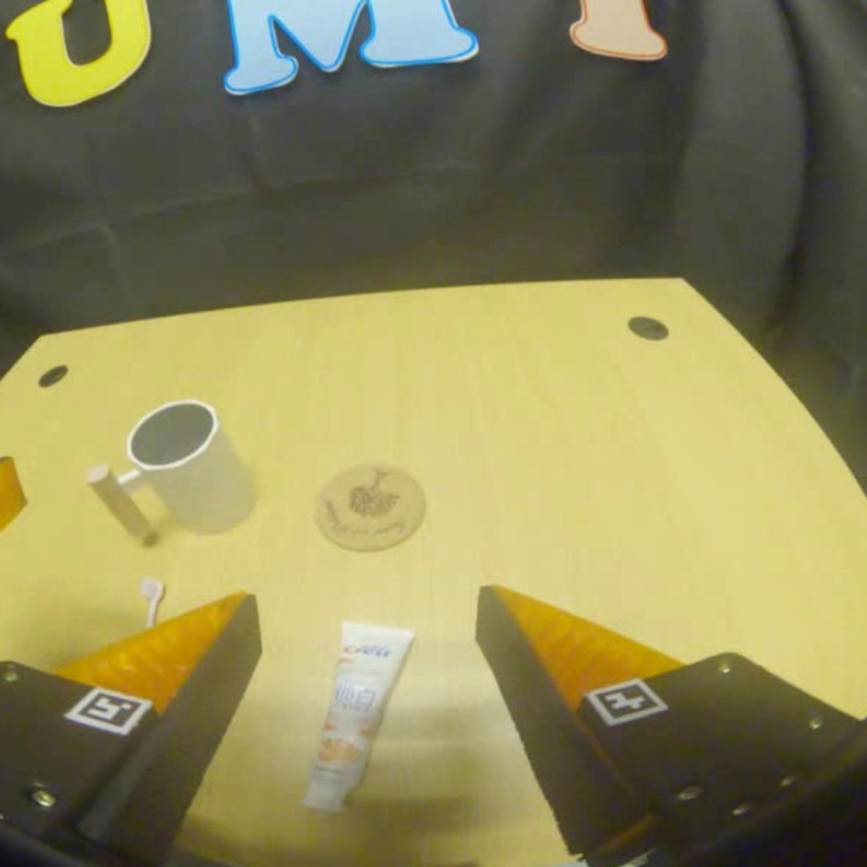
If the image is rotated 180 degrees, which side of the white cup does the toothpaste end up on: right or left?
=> Left.
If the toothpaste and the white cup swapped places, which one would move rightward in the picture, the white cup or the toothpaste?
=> The white cup.
